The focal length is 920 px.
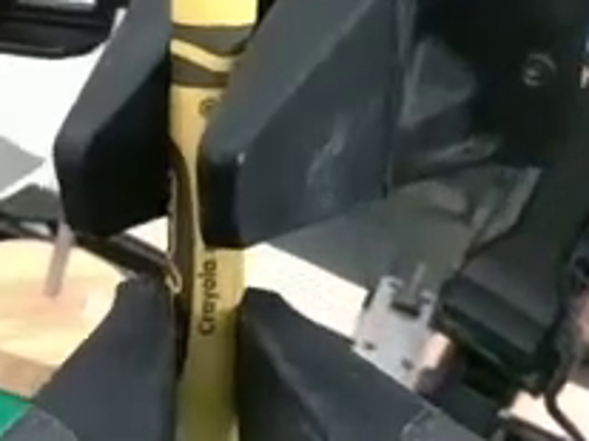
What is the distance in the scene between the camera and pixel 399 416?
0.076m

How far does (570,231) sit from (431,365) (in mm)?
138

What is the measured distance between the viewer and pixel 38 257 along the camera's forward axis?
638 mm

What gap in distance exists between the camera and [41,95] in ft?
1.566

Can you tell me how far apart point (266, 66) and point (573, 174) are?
0.505 m

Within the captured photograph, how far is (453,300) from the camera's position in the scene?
2.091 ft

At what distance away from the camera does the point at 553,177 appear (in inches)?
23.51

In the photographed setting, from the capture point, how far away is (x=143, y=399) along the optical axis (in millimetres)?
76

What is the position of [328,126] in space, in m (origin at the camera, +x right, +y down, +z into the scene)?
(0.004, -0.012, 0.120)

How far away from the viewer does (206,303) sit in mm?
101

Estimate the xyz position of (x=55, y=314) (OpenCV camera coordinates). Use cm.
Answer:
(-15.8, 6.2, 59.5)

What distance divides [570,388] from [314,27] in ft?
2.394

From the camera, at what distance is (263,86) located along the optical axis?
110 millimetres

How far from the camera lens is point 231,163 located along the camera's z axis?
0.328ft

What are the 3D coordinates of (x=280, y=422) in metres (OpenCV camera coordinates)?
(-0.002, 0.018, 0.083)
